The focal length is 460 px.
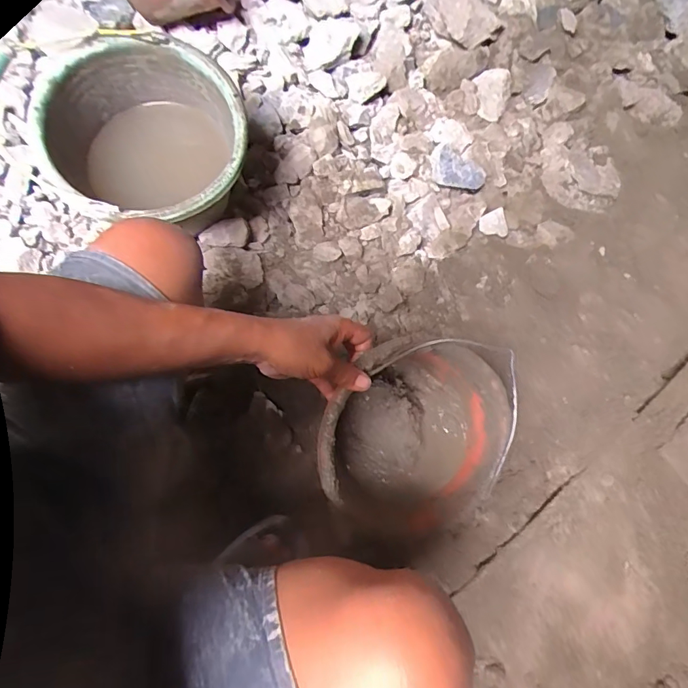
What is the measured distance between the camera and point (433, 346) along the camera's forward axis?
1.778ft

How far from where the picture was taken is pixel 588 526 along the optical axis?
2.142ft

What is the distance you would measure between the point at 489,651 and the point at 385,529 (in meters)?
0.230

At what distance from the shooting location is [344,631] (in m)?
0.301

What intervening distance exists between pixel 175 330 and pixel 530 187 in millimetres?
768

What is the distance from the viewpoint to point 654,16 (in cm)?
114.6

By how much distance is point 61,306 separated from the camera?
1.278ft

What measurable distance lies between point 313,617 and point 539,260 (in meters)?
0.705

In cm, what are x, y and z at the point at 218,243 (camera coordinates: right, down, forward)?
(-21.4, -17.1, 78.3)

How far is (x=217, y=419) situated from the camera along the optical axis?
28.02 inches

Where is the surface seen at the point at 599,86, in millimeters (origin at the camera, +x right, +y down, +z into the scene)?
(556, -562, 1002)

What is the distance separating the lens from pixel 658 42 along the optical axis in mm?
1131

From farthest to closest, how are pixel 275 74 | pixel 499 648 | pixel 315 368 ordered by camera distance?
pixel 275 74 → pixel 499 648 → pixel 315 368

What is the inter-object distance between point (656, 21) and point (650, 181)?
0.555 meters

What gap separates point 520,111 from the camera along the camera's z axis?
950 millimetres

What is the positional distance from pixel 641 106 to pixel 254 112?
0.848 meters

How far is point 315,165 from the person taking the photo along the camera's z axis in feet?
2.868

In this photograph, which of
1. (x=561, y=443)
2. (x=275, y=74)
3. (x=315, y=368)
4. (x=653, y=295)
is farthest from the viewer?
(x=275, y=74)

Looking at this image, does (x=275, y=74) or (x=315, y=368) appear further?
(x=275, y=74)

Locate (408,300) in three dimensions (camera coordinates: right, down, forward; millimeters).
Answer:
(114, -76, 808)

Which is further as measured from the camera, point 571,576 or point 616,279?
point 616,279

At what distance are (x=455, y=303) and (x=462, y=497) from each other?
33.8 centimetres

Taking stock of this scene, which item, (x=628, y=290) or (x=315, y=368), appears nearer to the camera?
(x=315, y=368)
